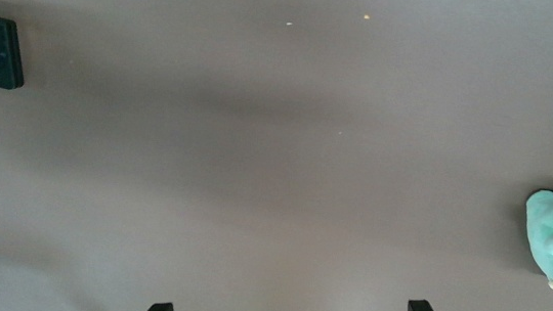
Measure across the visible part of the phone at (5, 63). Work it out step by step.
Physical size ≈ 8.5 cm
Edge pixels: (5, 18), (5, 89)
Size in the image = 89 - 18 = 71 px
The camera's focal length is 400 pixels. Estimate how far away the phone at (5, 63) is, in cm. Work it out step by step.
Distance from the camera = focal length · physical size / size in the image = 400 · 8.5 / 71 = 47.9 cm
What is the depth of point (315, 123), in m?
0.473
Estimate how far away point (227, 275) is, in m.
0.593
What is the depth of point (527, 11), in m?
0.393
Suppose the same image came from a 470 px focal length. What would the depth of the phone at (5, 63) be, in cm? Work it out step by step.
Distance from the camera = focal length · physical size / size in the image = 470 · 8.5 / 71 = 56.3 cm
